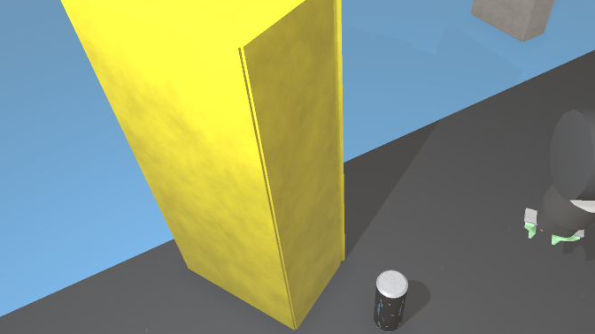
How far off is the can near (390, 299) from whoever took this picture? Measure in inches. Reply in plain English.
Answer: 29.0 inches.
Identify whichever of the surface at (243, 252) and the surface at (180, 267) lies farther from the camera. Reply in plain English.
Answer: The surface at (180, 267) is farther.
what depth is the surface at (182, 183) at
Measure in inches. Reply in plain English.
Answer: Close to 27.4 inches.
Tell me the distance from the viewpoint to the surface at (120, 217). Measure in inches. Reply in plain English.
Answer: The surface at (120, 217) sits about 83.7 inches away.
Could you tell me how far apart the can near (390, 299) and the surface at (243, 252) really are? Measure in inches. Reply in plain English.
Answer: Around 10.0 inches, point to point.
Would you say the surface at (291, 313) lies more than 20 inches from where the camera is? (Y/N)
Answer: Y
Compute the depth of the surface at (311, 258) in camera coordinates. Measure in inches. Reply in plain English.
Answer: It's about 30.6 inches away.
